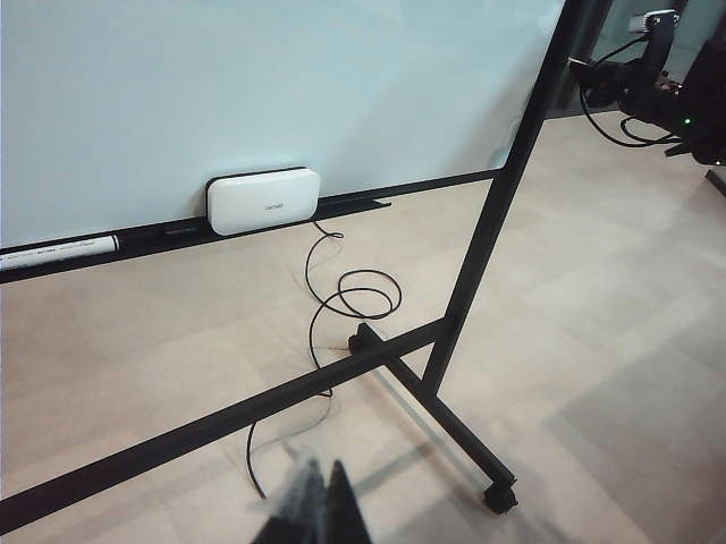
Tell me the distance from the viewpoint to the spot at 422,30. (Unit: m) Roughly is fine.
It's about 0.6 meters away.
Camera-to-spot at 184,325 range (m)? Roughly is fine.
That's 1.4 meters.
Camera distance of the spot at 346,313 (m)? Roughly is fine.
The camera is 1.5 meters from the spot at 346,313.
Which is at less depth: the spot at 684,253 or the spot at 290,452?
Should be the spot at 290,452.
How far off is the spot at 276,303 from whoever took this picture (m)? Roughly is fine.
About 1.5 meters.
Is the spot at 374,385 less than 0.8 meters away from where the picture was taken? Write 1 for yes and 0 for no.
0
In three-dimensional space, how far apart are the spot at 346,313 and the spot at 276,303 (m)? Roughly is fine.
I'd say 0.2 meters.
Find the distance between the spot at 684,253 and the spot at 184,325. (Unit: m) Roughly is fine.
The distance is about 2.1 meters.
